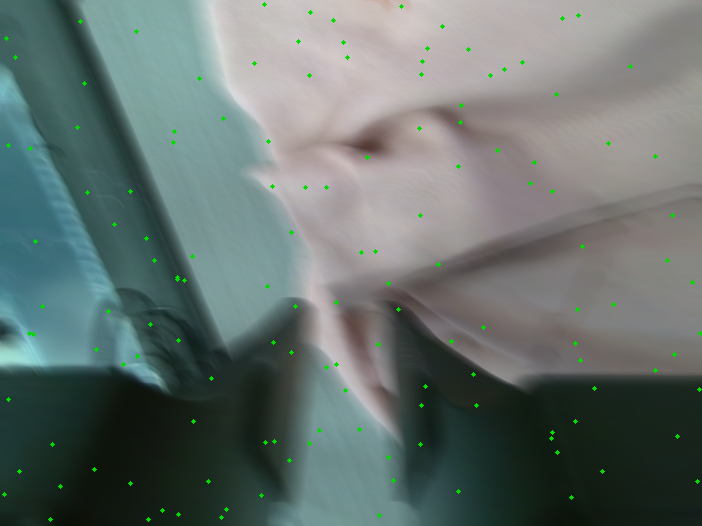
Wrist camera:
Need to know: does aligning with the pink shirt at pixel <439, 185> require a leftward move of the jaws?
no
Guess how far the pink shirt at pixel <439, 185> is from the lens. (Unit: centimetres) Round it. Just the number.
11
